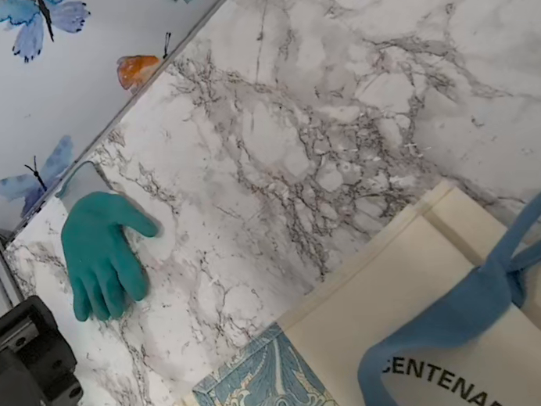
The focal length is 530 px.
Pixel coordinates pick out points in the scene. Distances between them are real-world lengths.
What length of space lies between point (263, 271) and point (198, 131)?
19.9 cm

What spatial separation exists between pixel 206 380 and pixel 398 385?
0.527 feet

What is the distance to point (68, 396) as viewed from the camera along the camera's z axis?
0.742 ft

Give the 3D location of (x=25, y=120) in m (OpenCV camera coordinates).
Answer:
(-0.338, -0.110, 0.692)

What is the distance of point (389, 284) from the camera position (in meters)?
0.483

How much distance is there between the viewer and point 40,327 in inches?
9.02

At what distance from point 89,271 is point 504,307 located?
41.3 cm

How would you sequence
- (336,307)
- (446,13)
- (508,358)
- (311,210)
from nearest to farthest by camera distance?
(508,358) → (336,307) → (311,210) → (446,13)

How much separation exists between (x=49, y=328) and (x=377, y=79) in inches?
17.89

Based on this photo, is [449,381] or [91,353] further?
[91,353]

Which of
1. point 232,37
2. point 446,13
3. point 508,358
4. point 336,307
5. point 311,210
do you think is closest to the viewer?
point 508,358

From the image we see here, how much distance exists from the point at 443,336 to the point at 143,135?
0.421 m

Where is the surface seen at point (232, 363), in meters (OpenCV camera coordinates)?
(-0.035, 0.138, 0.478)

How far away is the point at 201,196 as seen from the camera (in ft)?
2.011

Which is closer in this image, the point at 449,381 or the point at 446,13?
the point at 449,381

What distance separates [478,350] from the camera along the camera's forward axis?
0.442 metres

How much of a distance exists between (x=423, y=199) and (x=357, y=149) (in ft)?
0.302

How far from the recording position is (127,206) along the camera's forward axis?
630mm

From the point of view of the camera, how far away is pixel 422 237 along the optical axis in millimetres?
484

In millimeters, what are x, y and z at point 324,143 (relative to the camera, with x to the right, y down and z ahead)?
(48, -53, 590)

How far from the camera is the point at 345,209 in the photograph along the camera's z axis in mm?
550

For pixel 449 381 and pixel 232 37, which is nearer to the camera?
pixel 449 381

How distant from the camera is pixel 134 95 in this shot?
782 mm
